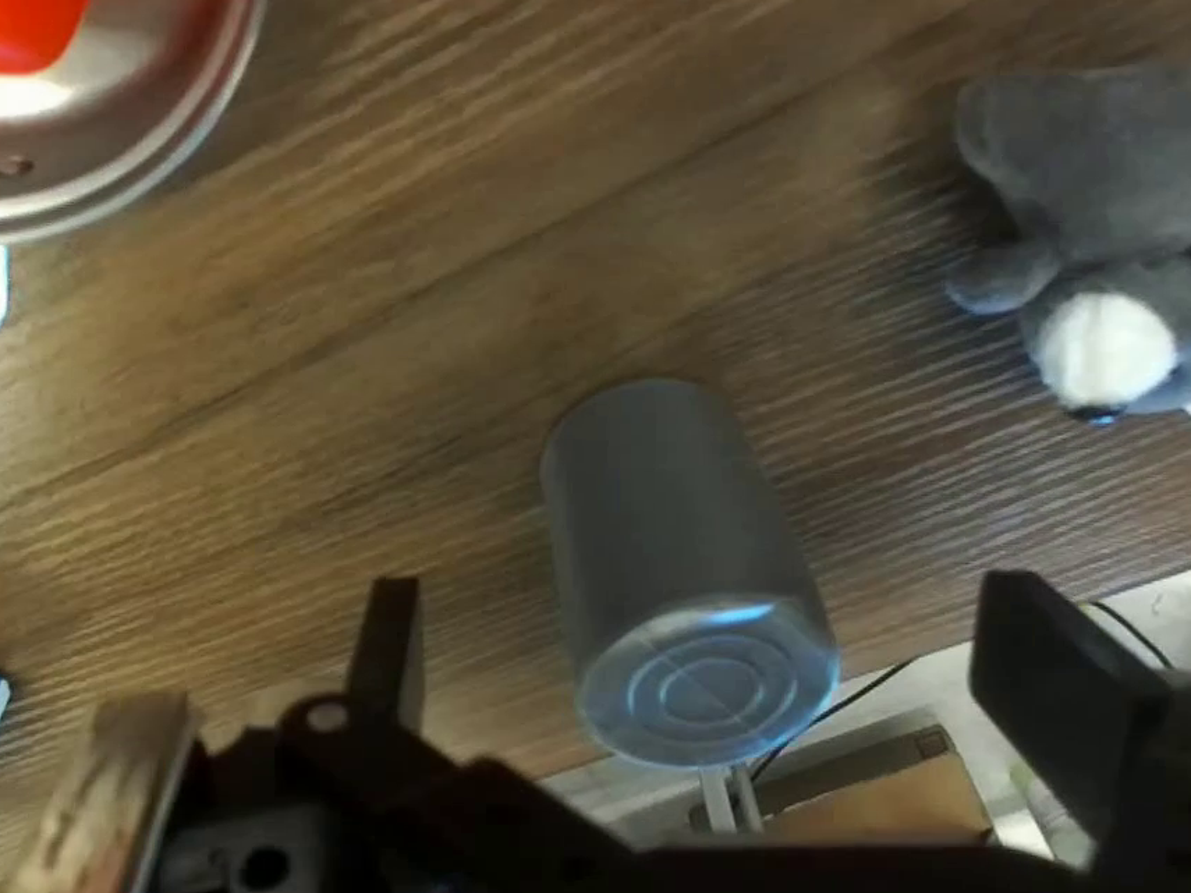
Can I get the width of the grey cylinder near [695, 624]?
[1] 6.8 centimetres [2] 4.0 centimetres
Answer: [2] 4.0 centimetres
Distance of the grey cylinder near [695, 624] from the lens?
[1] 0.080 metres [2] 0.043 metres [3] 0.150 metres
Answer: [3] 0.150 metres
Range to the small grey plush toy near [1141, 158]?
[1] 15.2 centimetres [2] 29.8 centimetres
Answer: [1] 15.2 centimetres
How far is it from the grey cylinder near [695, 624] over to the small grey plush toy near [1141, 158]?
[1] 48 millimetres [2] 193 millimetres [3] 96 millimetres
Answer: [3] 96 millimetres
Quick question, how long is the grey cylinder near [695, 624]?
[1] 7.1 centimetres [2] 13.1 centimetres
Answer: [1] 7.1 centimetres
